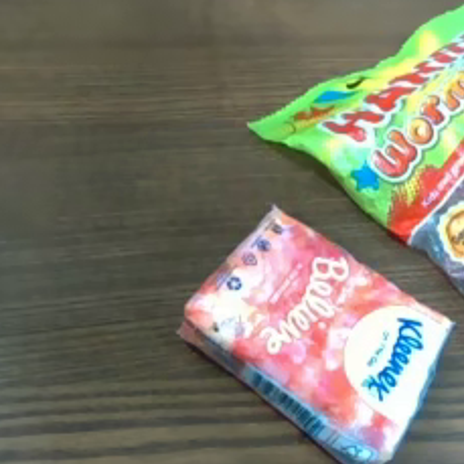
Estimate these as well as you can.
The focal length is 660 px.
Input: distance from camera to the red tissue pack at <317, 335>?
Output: 0.203 meters
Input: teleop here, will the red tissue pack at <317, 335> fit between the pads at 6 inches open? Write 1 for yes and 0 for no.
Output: 1
